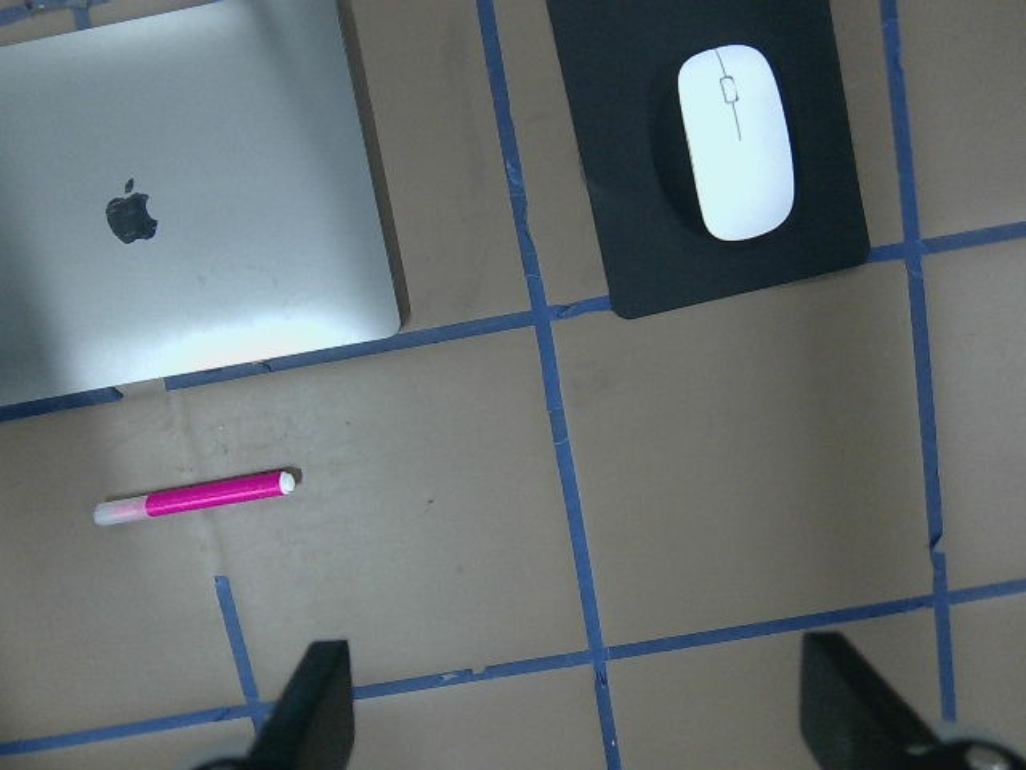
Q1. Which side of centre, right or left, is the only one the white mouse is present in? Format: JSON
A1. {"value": "right"}

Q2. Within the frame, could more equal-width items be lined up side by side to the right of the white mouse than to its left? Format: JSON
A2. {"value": "no"}

